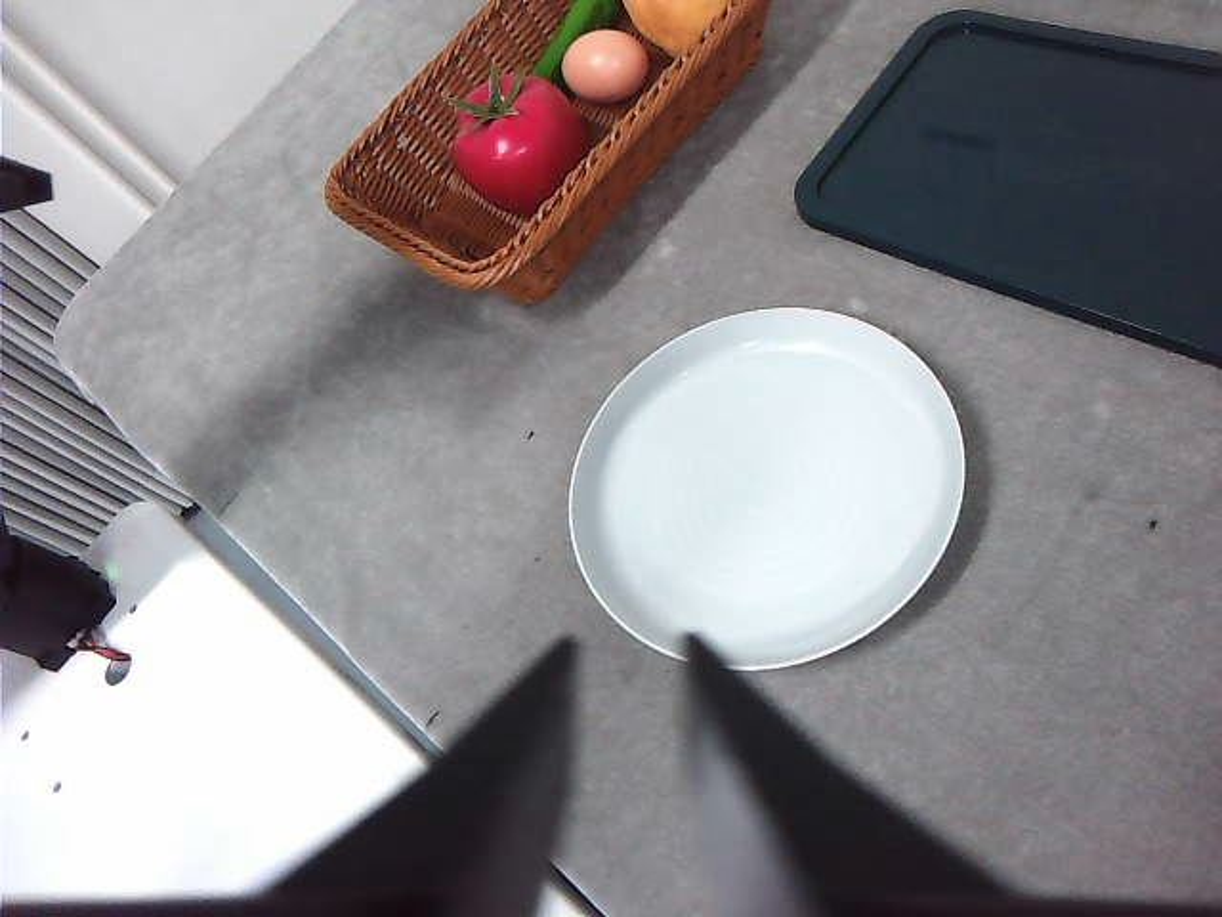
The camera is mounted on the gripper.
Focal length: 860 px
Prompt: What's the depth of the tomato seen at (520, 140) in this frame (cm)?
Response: 49.1 centimeters

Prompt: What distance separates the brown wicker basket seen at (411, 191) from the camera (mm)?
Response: 597 millimeters

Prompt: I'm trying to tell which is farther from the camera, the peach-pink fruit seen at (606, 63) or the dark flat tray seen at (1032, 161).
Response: the peach-pink fruit

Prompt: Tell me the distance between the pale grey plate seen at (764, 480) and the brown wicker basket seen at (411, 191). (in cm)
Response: 34.3 centimeters

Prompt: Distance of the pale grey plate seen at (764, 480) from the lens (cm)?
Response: 41.3 centimeters

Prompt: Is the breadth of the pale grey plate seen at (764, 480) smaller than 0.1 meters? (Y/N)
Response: N

